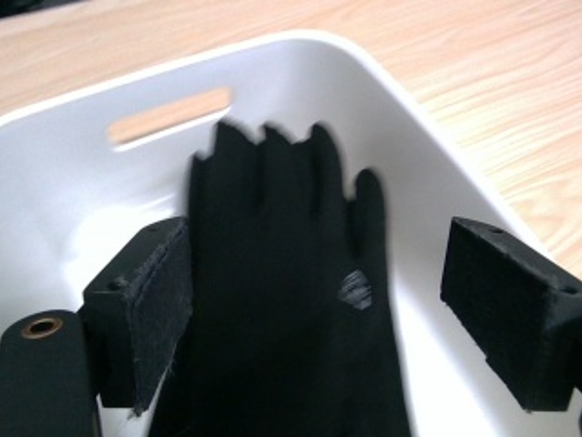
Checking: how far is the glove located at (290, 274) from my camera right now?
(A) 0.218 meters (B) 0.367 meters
(A) 0.218 meters
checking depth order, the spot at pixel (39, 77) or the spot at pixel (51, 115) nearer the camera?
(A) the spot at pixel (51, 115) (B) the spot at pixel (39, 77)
(A) the spot at pixel (51, 115)
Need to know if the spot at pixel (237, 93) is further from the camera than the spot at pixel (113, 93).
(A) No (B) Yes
(B) Yes
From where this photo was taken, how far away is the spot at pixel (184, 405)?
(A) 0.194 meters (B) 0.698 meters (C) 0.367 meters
(A) 0.194 meters
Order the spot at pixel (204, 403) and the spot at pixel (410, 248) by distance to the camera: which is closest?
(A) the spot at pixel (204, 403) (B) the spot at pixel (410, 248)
(A) the spot at pixel (204, 403)
